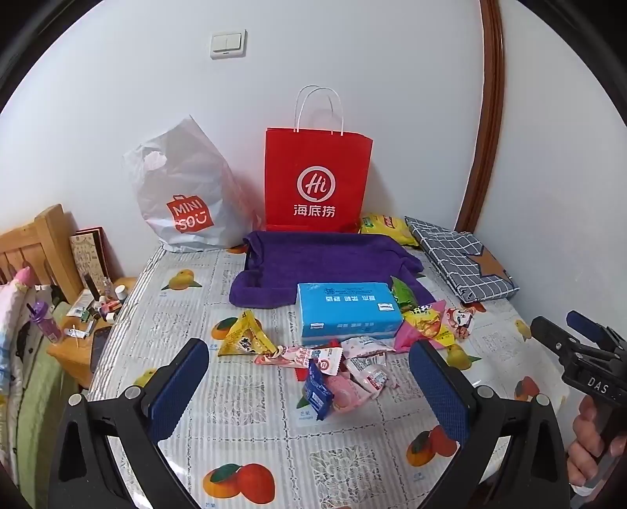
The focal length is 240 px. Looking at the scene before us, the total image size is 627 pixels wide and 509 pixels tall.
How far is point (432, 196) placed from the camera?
688 millimetres

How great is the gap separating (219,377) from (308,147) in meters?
0.45

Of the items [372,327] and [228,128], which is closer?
[372,327]

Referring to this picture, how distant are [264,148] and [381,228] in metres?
0.37

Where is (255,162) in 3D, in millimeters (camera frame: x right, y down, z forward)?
(-139, -283, 567)

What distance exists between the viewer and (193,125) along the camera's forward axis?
36.2 cm

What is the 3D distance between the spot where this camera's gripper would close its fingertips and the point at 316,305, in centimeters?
21.4

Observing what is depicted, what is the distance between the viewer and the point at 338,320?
1.078 ft

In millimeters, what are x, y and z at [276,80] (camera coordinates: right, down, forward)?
(-80, -468, 446)

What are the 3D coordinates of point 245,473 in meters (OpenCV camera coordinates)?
(-0.071, 0.225, 0.191)

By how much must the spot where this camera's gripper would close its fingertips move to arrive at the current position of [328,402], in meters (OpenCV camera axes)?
(0.022, 0.111, 0.109)

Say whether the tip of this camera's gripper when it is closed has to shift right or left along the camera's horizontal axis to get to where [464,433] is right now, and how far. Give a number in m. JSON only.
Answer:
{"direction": "right", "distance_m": 0.050}

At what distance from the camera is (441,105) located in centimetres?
50.7

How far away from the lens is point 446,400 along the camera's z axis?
6.7 centimetres

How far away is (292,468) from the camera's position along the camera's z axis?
20.4 cm

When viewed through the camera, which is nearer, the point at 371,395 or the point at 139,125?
the point at 371,395

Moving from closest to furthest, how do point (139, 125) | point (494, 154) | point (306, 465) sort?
point (306, 465), point (139, 125), point (494, 154)

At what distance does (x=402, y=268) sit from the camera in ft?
1.57

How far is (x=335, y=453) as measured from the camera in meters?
0.22

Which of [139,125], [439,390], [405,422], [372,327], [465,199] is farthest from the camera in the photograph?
[465,199]

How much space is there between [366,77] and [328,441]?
752mm

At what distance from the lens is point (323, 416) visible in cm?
25.0

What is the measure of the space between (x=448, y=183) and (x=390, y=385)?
0.68 metres

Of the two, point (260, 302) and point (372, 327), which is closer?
point (372, 327)

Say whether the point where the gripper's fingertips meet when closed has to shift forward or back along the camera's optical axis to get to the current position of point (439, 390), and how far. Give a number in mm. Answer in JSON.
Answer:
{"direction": "back", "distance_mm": 57}

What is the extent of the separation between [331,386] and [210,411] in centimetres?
15.7

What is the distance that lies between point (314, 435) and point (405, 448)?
0.391 ft
